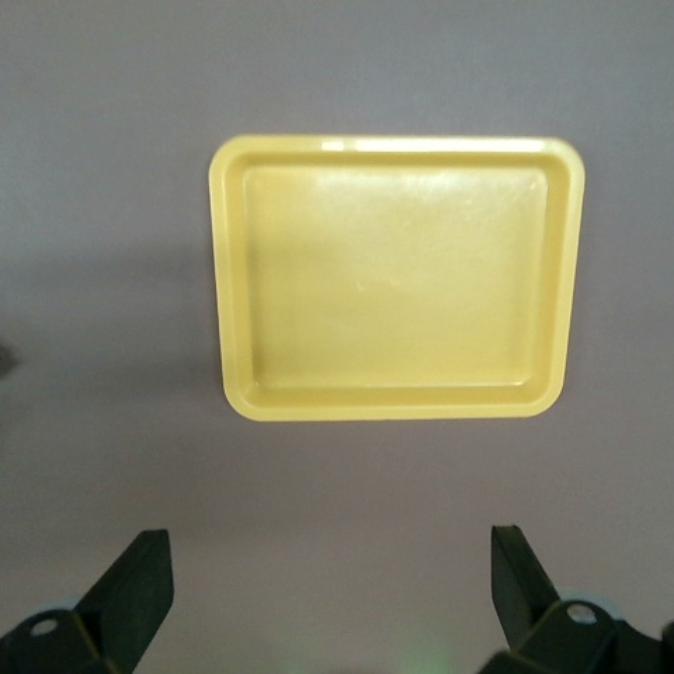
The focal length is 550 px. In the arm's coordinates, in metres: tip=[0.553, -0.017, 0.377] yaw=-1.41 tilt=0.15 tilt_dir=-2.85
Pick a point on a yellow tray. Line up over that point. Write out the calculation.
Yellow tray: at (395, 273)
Going straight down, the gripper lands at: (345, 300)
Error right in the image ≈ 0.048 m
Error up in the image ≈ 0.026 m
Image right, in the arm's axes = (cos(yaw), sin(yaw)) = (cos(-1.41), sin(-1.41)) = (0.160, -0.987)
Image up, in the arm's axes = (-sin(yaw), cos(yaw)) = (0.987, 0.160)
Move = error right × image right + error up × image up = 0.048 × (0.160, -0.987) + 0.026 × (0.987, 0.160) = (0.033, -0.043) m
New position = tip + move = (0.553, -0.017) + (0.033, -0.043) = (0.586, -0.060) m
Length of the move = √(0.033² + (-0.043)²) = 0.054 m
Already lined up (within 0.02 m)? 0.054 ≥ 0.02, so no
